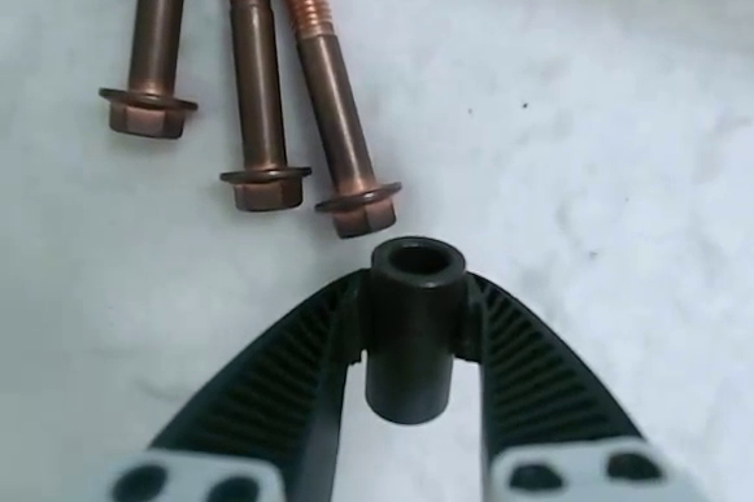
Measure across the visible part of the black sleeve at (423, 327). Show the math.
True size ≈ 4.0 cm
Endpoints: (421, 424), (426, 238)
Apparent size = √((426 − 421)² + (424 − 238)²) = 186 px
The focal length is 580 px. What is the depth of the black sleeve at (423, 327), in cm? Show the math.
Depth = focal length × true size / apparent size = 580 × 4.0 / 186 = 12.5 cm
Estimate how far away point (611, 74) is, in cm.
14.3
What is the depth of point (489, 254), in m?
0.15
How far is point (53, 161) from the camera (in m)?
0.15
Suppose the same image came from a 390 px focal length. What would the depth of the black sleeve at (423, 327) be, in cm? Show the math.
Depth = focal length × true size / apparent size = 390 × 4.0 / 186 = 8.4 cm
